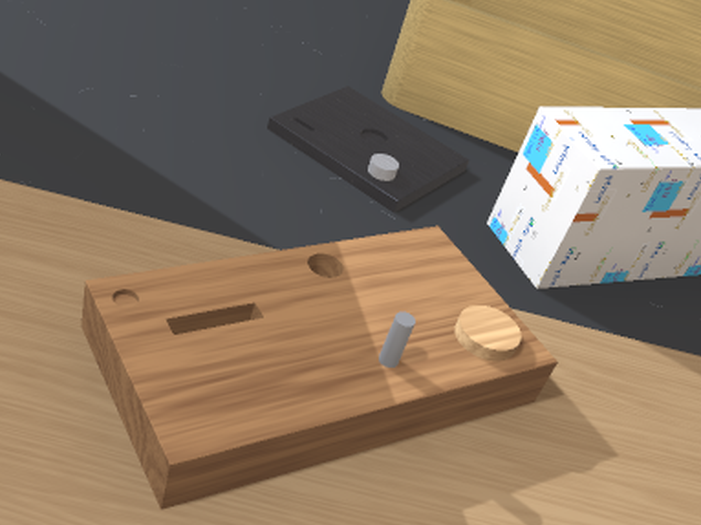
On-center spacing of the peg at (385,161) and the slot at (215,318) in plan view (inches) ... 8.5 inches
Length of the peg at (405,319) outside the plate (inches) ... 1.1 inches
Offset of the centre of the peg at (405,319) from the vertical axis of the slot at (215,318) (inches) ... 3.3 inches
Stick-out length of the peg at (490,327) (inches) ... 0.3 inches
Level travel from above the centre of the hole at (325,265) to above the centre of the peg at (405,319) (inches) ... 2.7 inches
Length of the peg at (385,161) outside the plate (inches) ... 0.3 inches
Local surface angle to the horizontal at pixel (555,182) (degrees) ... 90 deg
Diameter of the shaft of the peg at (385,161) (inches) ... 0.7 inches
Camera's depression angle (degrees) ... 37 deg
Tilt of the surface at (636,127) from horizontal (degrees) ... 0 deg
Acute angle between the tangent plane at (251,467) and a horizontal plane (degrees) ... 90 deg
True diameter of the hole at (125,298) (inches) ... 0.5 inches
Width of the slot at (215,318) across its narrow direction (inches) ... 0.4 inches
